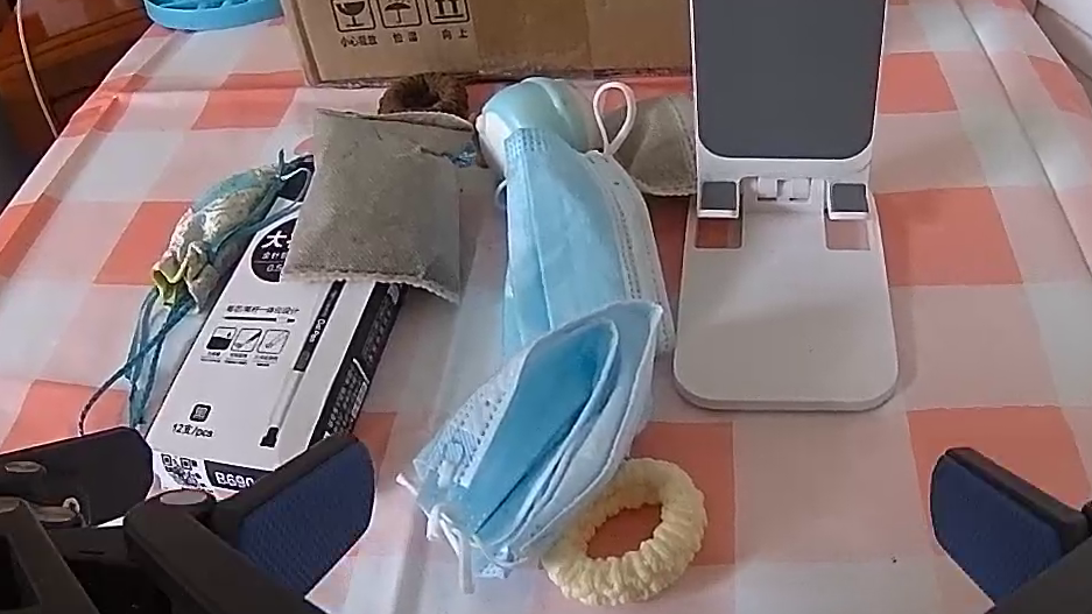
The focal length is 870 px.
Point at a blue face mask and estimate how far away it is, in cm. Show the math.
Location: (546, 429)
Opposite edges: (444, 536), (661, 319)
Size in the image = √((661 − 444)² + (536 − 319)²) = 307 px
Physical size ≈ 8.8 cm
Depth = focal length × physical size ÷ size in the image = 870 × 8.8 ÷ 307 = 24.9 cm
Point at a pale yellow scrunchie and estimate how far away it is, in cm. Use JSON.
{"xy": [636, 577], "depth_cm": 21.9}
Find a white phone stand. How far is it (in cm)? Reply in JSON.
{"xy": [786, 303], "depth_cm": 30.4}
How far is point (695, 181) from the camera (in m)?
0.333
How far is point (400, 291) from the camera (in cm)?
31.3
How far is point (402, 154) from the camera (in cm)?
32.5
